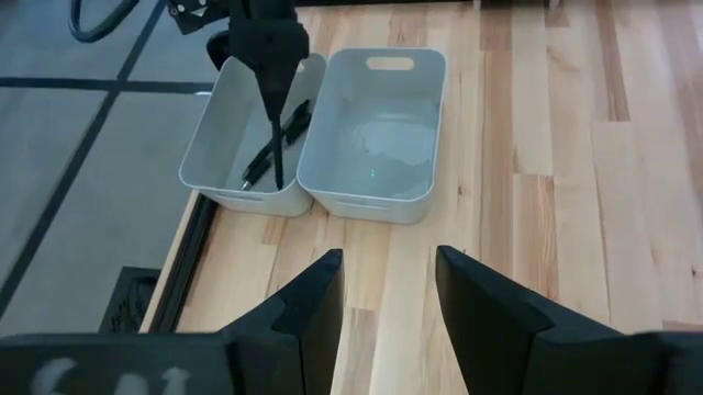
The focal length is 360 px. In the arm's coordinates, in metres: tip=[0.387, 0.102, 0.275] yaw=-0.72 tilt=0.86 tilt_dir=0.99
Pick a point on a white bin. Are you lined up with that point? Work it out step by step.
White bin: at (367, 165)
Spot straight below the gripper: (412, 352)
Offset right in the image ≈ -0.040 m
Offset up in the image ≈ 0.218 m
Image right, in the arm's axes = (cos(yaw), sin(yaw)) = (cos(-0.72), sin(-0.72)) = (0.752, -0.659)
Image up, in the arm's axes = (-sin(yaw), cos(yaw)) = (0.659, 0.752)
Move = offset right · image right + offset up · image up = -0.040 · (0.752, -0.659) + 0.218 · (0.659, 0.752) = (0.114, 0.190) m
Target = tip + move = (0.387, 0.102) + (0.114, 0.190) = (0.501, 0.292) m
Distance to move = √(0.114² + 0.190²) = 0.222 m
Lined up (within 0.02 m)? 0.222 ≥ 0.02, so no
